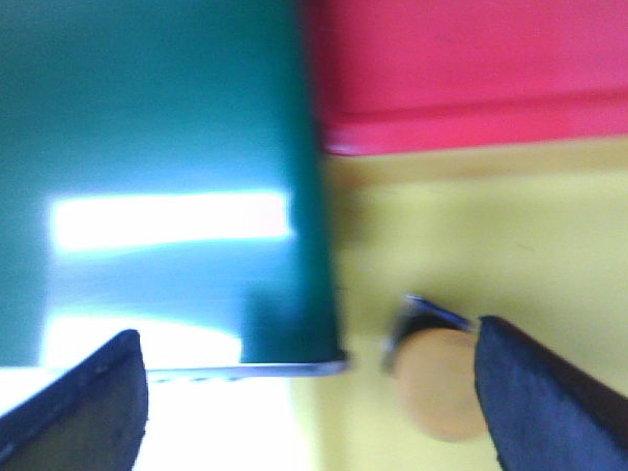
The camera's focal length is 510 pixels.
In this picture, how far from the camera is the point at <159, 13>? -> ~18.0 cm
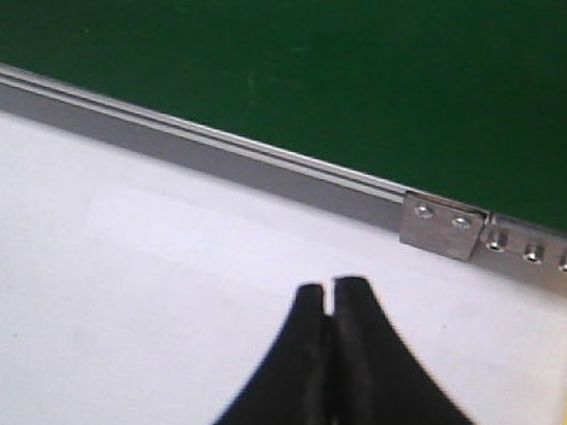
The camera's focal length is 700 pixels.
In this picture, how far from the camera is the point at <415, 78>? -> ~29.0 cm
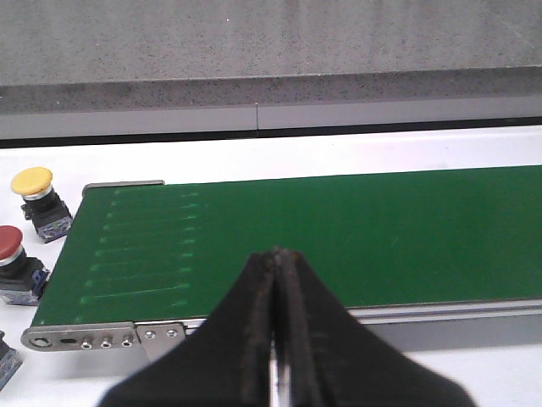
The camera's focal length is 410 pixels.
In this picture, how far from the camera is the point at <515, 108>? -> ~58.2 cm
